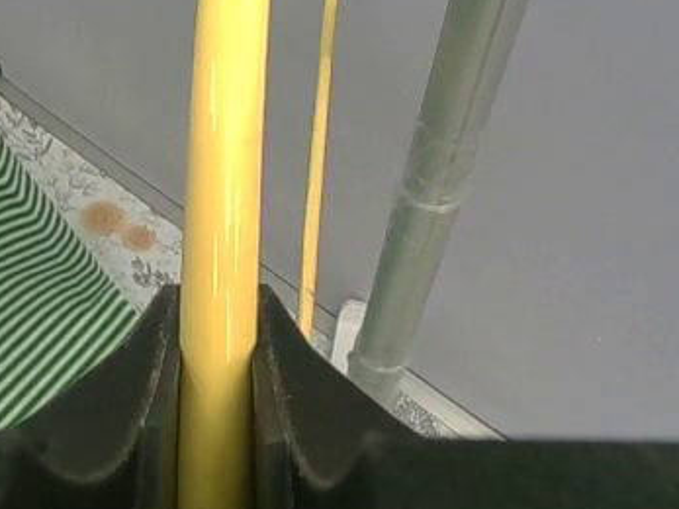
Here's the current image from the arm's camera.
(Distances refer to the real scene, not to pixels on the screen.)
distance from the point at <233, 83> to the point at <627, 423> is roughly 51.2 centimetres
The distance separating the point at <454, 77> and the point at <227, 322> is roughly 13.5 centimetres.
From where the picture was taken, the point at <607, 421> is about 56.5 centimetres away.
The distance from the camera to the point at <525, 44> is 42.7 centimetres.
